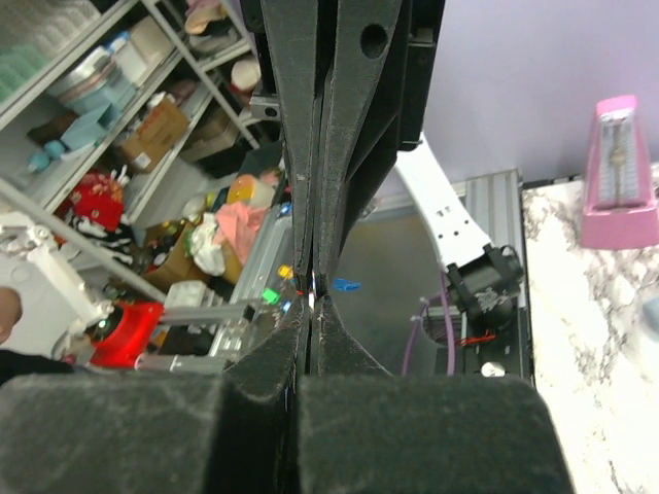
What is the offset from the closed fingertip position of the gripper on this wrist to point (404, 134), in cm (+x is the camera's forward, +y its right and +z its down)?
(2.8, 3.8, -7.0)

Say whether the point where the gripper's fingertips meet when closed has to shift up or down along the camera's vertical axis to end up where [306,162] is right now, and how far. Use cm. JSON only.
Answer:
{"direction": "up", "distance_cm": 4.8}

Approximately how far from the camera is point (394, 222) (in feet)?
2.60

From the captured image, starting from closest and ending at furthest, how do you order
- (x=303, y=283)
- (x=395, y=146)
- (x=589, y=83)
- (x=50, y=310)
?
(x=303, y=283)
(x=395, y=146)
(x=589, y=83)
(x=50, y=310)

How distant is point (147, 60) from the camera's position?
225.3 centimetres

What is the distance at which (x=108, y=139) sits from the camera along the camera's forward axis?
1.96 m

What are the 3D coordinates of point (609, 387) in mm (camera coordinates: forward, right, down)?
(464, 321, 160)

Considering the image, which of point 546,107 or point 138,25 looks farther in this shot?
point 138,25

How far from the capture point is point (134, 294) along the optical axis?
205.4 cm

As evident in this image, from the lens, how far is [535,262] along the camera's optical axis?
0.60 metres

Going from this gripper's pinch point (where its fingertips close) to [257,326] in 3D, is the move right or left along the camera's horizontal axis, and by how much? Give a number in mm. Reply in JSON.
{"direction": "left", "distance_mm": 140}

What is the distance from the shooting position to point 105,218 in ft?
5.88

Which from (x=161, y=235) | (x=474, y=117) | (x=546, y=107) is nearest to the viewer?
(x=546, y=107)

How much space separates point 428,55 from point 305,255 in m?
0.09

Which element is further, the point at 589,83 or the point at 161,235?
the point at 161,235

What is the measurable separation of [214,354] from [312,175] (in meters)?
0.75

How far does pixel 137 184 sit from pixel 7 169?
1.904ft

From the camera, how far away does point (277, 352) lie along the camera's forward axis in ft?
0.30

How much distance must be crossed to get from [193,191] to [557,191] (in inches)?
102.59

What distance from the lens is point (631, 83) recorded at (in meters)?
0.56

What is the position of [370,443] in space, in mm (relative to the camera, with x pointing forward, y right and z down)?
(31, 3, 15)

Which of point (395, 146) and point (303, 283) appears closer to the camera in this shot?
point (303, 283)

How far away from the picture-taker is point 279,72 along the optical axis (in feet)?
0.42

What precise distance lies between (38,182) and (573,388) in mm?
2257

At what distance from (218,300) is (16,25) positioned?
1.51 m

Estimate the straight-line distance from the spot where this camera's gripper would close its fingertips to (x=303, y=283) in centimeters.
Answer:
1.6

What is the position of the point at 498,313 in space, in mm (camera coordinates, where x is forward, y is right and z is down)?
(536, 222, 85)
